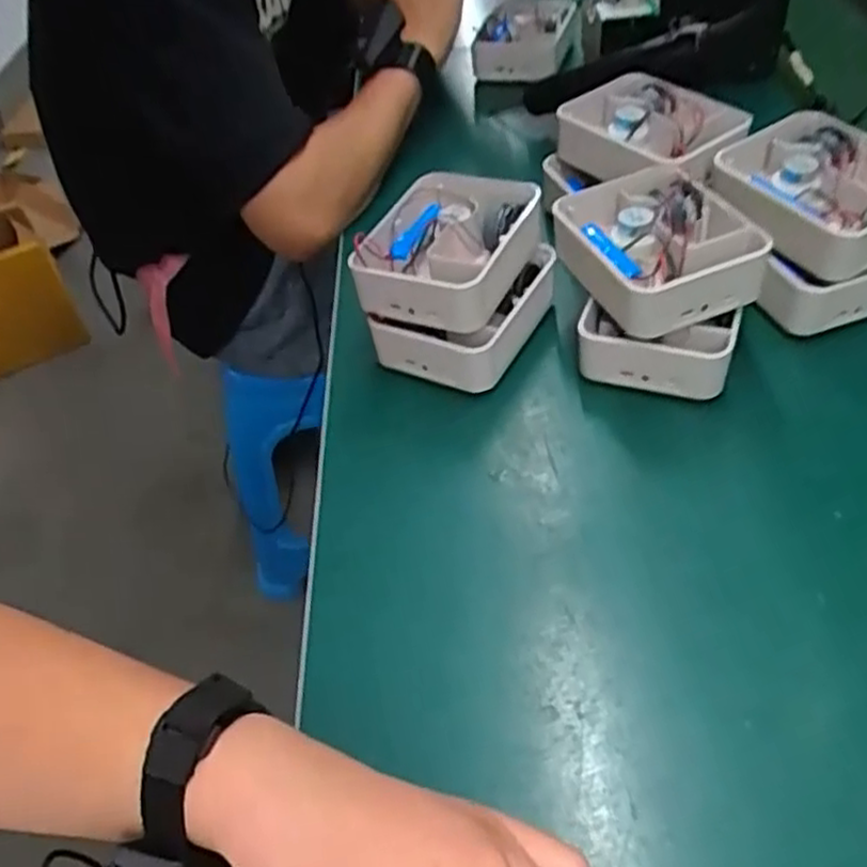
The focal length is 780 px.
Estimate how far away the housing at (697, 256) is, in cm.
53.3
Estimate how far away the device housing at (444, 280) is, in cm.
55.5
